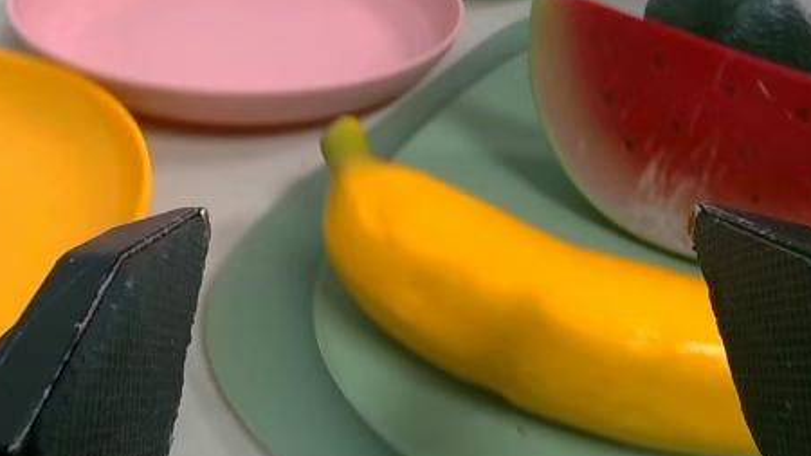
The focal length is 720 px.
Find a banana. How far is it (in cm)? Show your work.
Location: (532, 310)
Endpoints: (497, 395), (566, 244)
Size in pixels = √((566 − 497)² + (395 − 244)²) = 166 px
Actual size ≈ 3.7 cm
Depth = focal length × actual size ÷ size in pixels = 720 × 3.7 ÷ 166 = 16.0 cm
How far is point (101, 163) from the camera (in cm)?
21.8
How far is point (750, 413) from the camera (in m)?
0.087
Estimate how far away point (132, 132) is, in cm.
21.6
